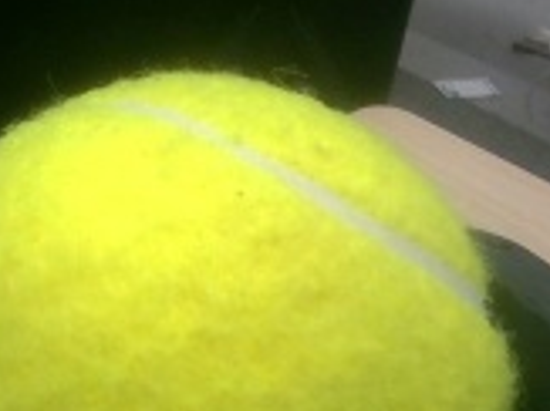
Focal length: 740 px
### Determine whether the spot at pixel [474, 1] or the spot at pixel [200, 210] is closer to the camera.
the spot at pixel [200, 210]

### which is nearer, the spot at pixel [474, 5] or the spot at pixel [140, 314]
the spot at pixel [140, 314]

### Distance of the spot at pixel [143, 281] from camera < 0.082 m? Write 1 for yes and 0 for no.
1

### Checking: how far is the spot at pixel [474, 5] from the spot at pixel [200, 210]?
2.4 m

